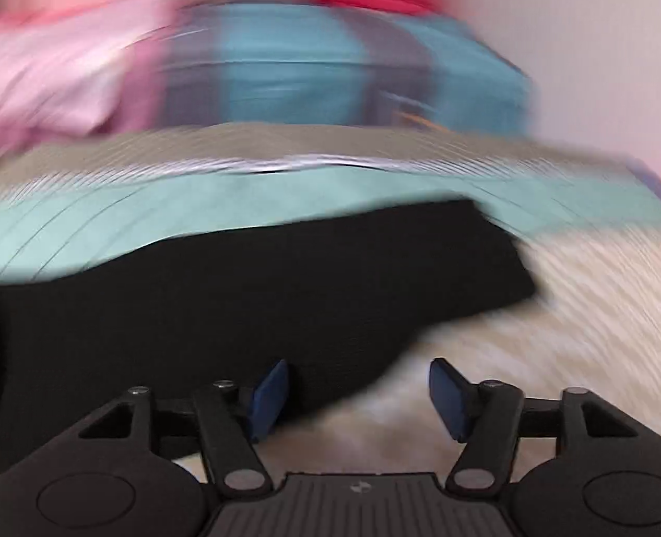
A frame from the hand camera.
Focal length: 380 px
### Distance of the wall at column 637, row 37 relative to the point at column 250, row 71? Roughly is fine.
The distance from the point at column 250, row 71 to the wall at column 637, row 37 is 0.70 meters.

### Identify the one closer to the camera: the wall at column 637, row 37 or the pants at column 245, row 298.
When the wall at column 637, row 37 and the pants at column 245, row 298 are compared by distance to the camera, the closer is the pants.

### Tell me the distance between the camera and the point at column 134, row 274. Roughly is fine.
Looking through the camera, the point at column 134, row 274 is about 0.18 meters away.

